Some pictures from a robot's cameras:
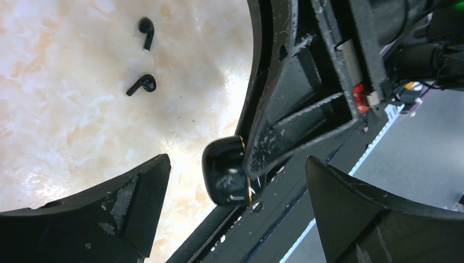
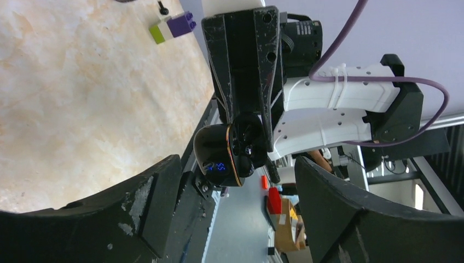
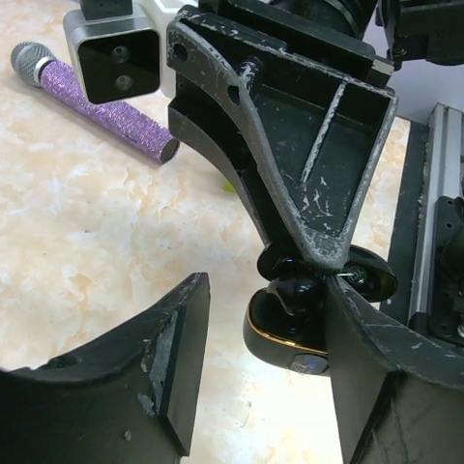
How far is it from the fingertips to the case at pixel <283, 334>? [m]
approximately 0.018 metres
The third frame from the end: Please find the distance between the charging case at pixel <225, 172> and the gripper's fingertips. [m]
approximately 0.014 metres
